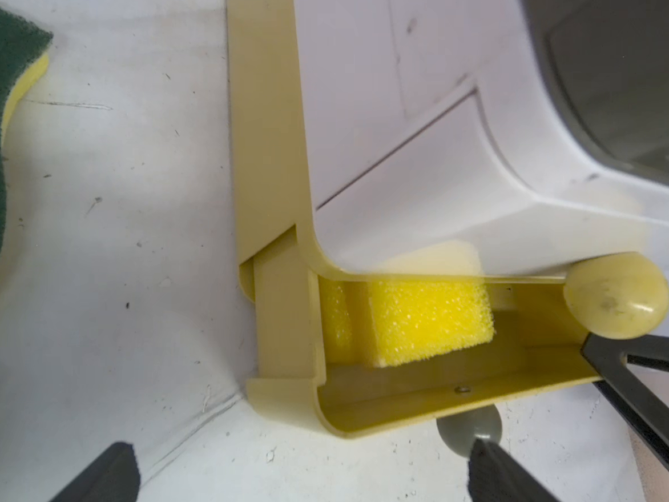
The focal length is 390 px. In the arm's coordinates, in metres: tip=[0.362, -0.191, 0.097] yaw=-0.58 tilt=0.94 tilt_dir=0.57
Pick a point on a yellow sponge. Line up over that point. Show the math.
Yellow sponge: pixel (387, 321)
Going straight down, the gripper lands at: (215, 438)
Error right in the image: about 0.047 m
Error up in the image: about 0.040 m
Image right, in the arm's axes = (cos(yaw), sin(yaw)) = (cos(-0.58), sin(-0.58)) = (0.836, -0.548)
Image up, in the arm's axes = (-sin(yaw), cos(yaw)) = (0.548, 0.836)
Move = error right * image right + error up * image up = 0.047 * (0.836, -0.548) + 0.040 * (0.548, 0.836) = (0.061, 0.008) m
Target = tip + move = (0.362, -0.191) + (0.061, 0.008) = (0.423, -0.183) m
Distance to move = sqrt(0.061^2 + 0.008^2) = 0.062 m
Lined up before the move (within 0.02 m)? 0.062 >= 0.02, so no
